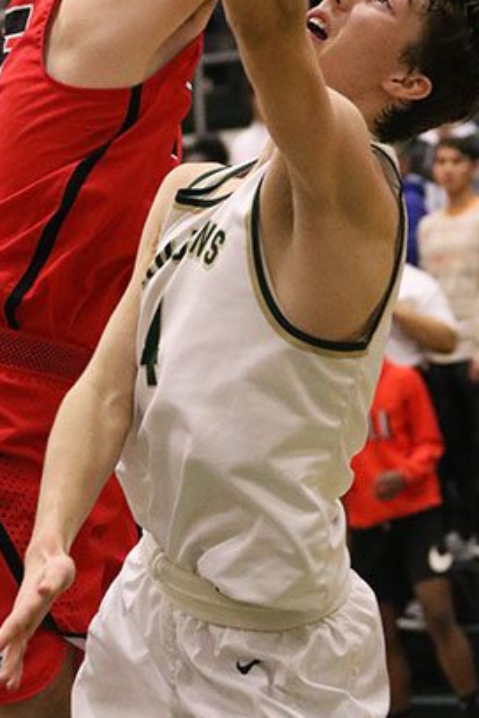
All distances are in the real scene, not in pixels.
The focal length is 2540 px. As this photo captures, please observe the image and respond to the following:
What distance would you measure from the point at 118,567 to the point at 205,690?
580 mm

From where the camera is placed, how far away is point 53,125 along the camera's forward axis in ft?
13.5

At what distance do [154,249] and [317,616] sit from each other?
24.2 inches

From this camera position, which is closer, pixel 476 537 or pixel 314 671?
pixel 314 671

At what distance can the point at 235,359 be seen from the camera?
3.68 metres

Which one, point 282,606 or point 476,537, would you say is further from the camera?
point 476,537

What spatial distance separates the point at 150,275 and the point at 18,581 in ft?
2.04

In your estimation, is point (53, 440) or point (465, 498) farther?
point (465, 498)

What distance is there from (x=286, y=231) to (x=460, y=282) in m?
6.61

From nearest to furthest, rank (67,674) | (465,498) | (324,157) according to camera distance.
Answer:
(324,157) < (67,674) < (465,498)

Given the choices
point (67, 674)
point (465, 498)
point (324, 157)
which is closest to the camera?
point (324, 157)

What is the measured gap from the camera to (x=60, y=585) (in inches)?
138

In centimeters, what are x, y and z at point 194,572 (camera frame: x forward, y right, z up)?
(373, -7, -31)

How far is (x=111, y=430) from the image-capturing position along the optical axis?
376 cm

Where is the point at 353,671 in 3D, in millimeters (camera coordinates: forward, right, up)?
(3746, 165, -455)

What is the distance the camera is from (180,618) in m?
3.74

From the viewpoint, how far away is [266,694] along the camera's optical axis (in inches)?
144

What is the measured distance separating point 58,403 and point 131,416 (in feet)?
1.25

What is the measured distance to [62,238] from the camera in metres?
4.13

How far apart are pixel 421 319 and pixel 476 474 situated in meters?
0.88

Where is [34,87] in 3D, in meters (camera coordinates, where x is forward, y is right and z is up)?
(4.15, -0.34, 0.45)

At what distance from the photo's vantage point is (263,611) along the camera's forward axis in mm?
3684

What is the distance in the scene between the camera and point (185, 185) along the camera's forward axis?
12.8 feet
